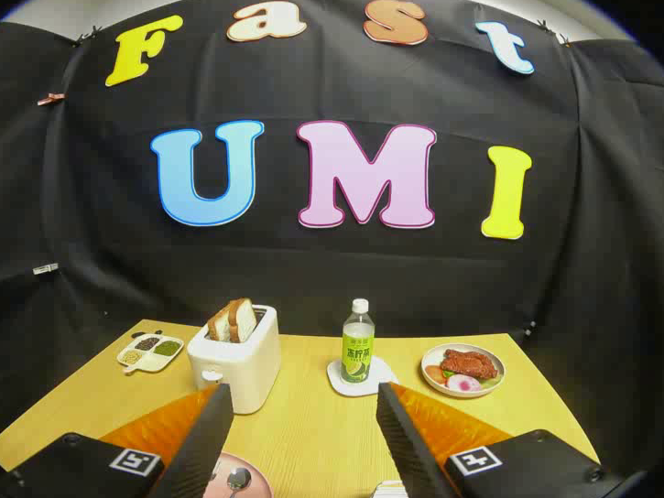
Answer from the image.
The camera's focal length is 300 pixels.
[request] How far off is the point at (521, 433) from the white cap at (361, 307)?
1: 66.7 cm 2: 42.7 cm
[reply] 2
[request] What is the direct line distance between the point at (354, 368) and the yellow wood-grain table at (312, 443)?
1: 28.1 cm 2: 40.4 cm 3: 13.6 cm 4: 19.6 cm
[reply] 4
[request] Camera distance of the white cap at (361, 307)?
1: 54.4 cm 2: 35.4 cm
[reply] 1
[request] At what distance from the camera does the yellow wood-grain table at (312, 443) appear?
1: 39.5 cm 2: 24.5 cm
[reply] 1
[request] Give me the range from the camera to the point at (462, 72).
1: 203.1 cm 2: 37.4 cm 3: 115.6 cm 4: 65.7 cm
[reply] 4
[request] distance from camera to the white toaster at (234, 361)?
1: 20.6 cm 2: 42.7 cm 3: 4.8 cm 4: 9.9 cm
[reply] 2
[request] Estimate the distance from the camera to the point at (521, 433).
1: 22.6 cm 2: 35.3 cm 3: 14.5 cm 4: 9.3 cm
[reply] 2
